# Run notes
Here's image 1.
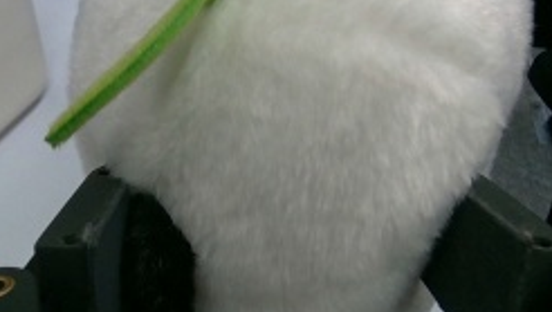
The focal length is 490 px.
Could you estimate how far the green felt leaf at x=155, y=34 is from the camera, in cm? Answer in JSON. {"estimate_cm": 7.5}
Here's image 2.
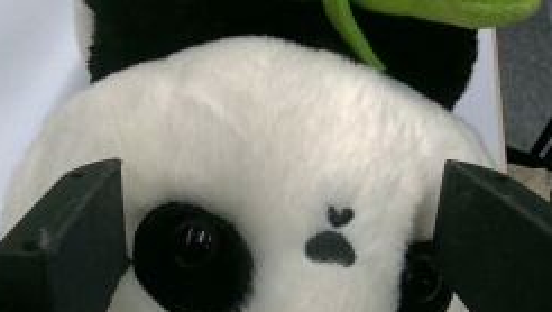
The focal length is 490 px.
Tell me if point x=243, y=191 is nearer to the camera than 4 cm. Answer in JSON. {"estimate": false}
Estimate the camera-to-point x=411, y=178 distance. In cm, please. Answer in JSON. {"estimate_cm": 10.0}
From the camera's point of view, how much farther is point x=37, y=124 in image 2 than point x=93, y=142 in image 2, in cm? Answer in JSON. {"estimate_cm": 11.6}
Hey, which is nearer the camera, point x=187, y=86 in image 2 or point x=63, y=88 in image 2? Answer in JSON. {"estimate": "point x=187, y=86 in image 2"}
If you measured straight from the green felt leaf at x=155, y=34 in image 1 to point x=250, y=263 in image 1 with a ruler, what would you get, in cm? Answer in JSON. {"estimate_cm": 4.1}
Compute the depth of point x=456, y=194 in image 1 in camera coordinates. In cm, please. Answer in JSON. {"estimate_cm": 8.8}
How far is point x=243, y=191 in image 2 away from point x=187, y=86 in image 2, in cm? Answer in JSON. {"estimate_cm": 2.7}
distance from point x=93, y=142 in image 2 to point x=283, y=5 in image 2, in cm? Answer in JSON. {"estimate_cm": 6.6}
